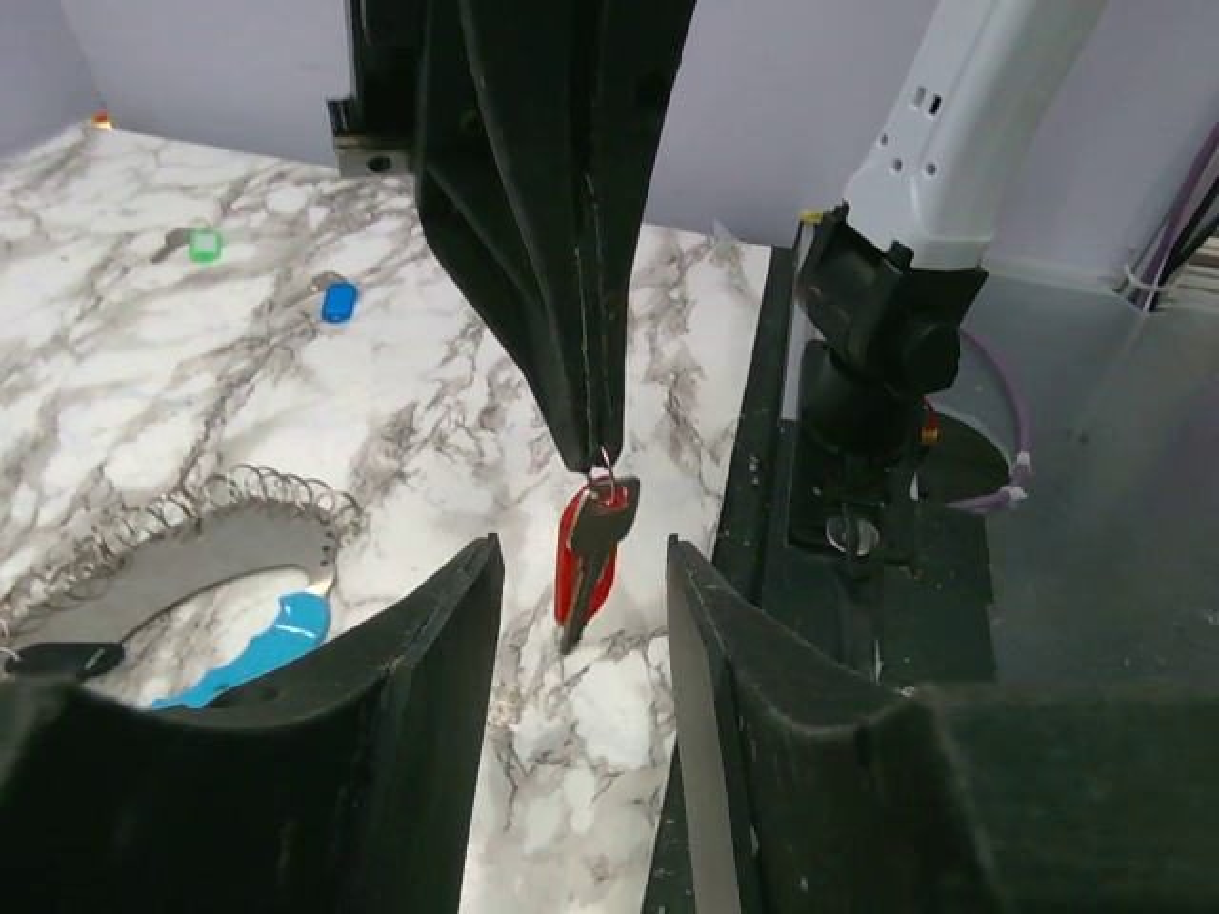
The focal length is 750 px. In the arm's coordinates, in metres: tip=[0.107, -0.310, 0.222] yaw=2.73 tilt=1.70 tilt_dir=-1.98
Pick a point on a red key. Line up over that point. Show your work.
Red key: at (591, 549)
Where the gripper would land: (571, 902)
Gap right in the image ≈ 0.002 m
Gap up in the image ≈ 0.028 m
Image right, in the arm's axes = (cos(yaw), sin(yaw)) = (cos(2.73), sin(2.73)) = (-0.916, 0.400)
Image up, in the arm's axes = (-sin(yaw), cos(yaw)) = (-0.400, -0.916)
Move = gap right × image right + gap up × image up = 0.002 × (-0.916, 0.400) + 0.028 × (-0.400, -0.916) = (-0.013, -0.025) m
Goal = tip + move = (0.107, -0.310) + (-0.013, -0.025) = (0.094, -0.335) m
Distance to move = √((-0.013)² + (-0.025)²) = 0.028 m
Already lined up (within 0.02 m)? 0.028 ≥ 0.02, so no
